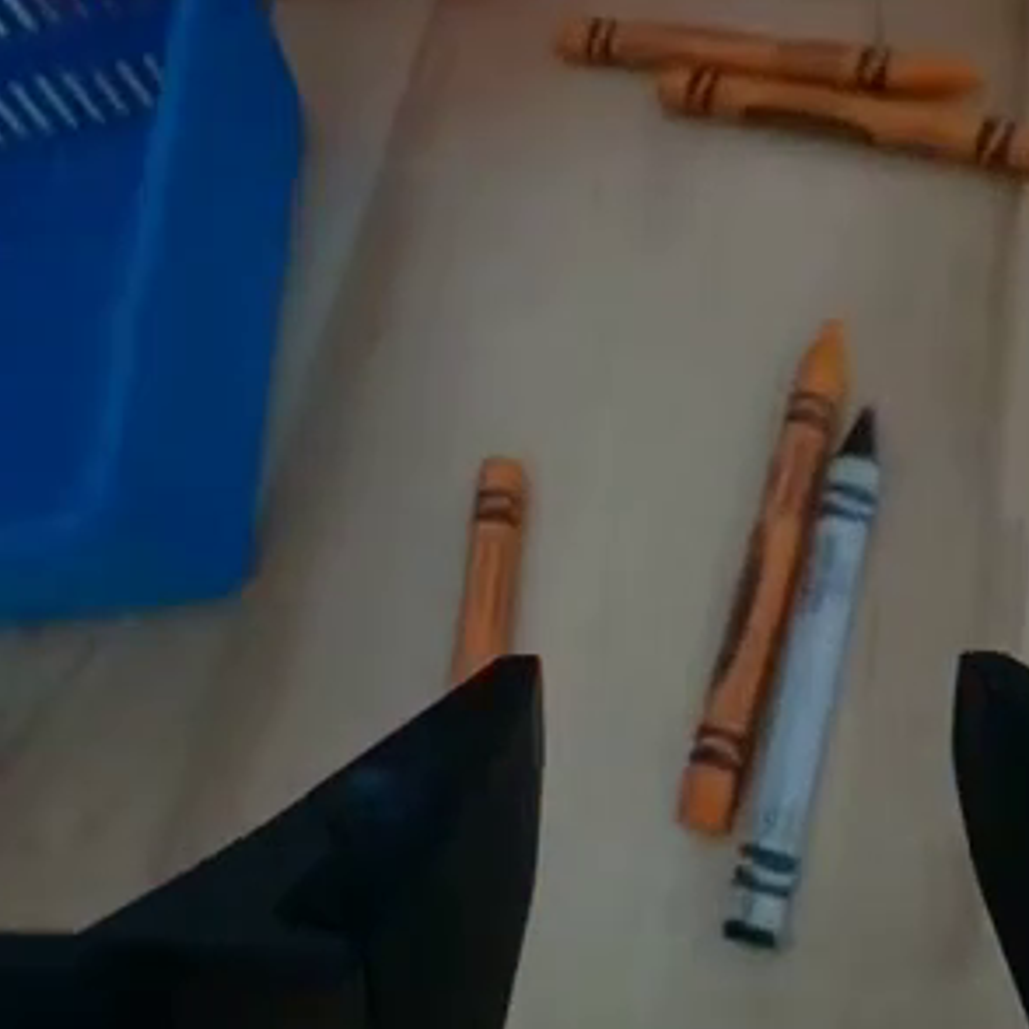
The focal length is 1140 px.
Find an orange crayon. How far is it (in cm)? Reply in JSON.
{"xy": [722, 750], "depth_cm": 17.7}
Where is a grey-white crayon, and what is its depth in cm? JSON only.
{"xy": [799, 712], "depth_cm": 17.8}
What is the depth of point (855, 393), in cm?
20.3
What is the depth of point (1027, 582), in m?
0.182
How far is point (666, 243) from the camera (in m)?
0.227
